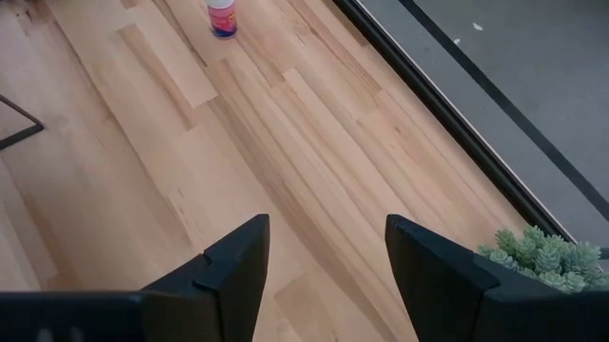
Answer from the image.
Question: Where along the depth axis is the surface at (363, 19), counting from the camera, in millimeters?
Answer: Maybe 496 mm.

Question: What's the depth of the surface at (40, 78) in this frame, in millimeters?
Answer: Somewhere near 427 mm.

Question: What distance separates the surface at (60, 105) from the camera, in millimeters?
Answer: Looks like 417 mm.

